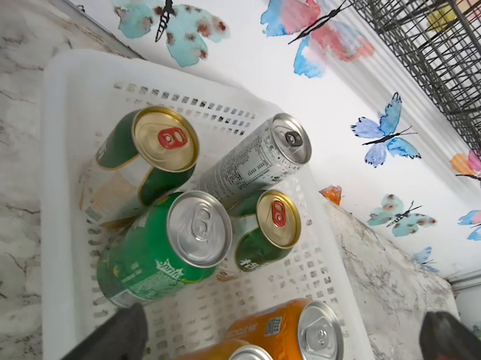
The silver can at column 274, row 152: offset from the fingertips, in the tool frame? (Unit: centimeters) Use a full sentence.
Measured from the fingertips in gripper coordinates, the silver can at column 274, row 152 lies 0.7 centimeters to the left, 3.4 centimeters down and 18.3 centimeters forward.
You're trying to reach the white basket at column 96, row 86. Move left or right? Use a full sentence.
The lateral correction needed for the white basket at column 96, row 86 is to the left.
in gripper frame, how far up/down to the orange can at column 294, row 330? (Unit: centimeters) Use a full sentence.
The up/down move of the end effector in its own frame that lines it up with the orange can at column 294, row 330 is 14.0 centimeters down.
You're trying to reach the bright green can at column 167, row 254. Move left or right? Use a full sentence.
The lateral correction needed for the bright green can at column 167, row 254 is to the left.
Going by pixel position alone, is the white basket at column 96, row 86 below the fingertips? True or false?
False.
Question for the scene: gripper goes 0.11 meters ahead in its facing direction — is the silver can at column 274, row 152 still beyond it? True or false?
true
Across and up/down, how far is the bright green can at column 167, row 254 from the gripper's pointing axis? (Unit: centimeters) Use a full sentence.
To center the bright green can at column 167, row 254 on the tool axis, the gripper moves 7.6 centimeters to the left and 5.7 centimeters down.
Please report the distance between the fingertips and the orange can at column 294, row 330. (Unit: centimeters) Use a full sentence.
The gap between the jaw tips and the orange can at column 294, row 330 is about 16.8 centimeters.
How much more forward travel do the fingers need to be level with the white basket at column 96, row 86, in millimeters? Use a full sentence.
In the gripper's forward direction, the gap from the tips to the white basket at column 96, row 86 measures 178 millimeters.
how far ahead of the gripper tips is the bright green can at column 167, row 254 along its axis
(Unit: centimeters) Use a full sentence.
The gripper's remaining advance to be level with the bright green can at column 167, row 254 is 8.7 centimeters.
